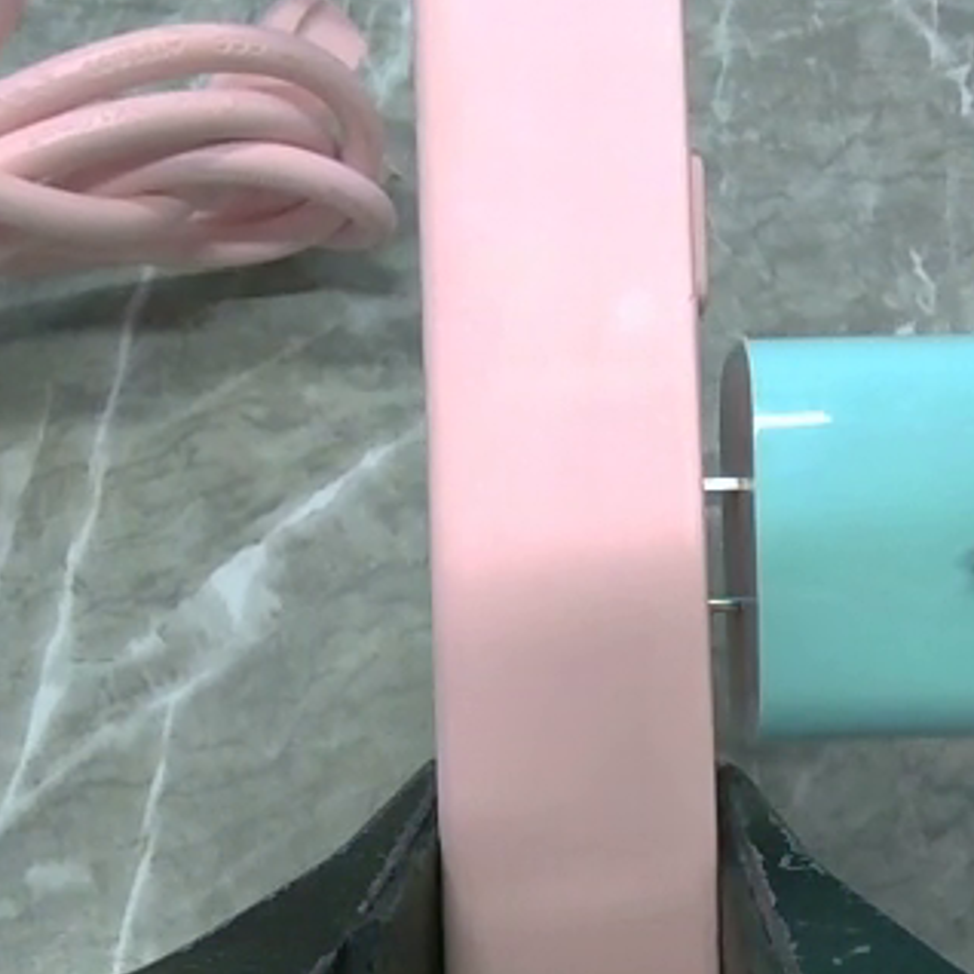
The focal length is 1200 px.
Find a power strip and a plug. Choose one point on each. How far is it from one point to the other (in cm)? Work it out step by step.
Power strip: at (562, 516), depth ≈ 11.4 cm
Plug: at (944, 540), depth ≈ 11.8 cm
Gap across the image ≈ 3.7 cm
Depth gap = 11.8 − 11.4 = 0.4 cm
Total distance = √(gap across the image² + depth gap²) = √(3.7² + 0.4²) = 3.7 cm
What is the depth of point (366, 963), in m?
0.08
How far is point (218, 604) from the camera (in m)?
0.21
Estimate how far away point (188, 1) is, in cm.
26.5
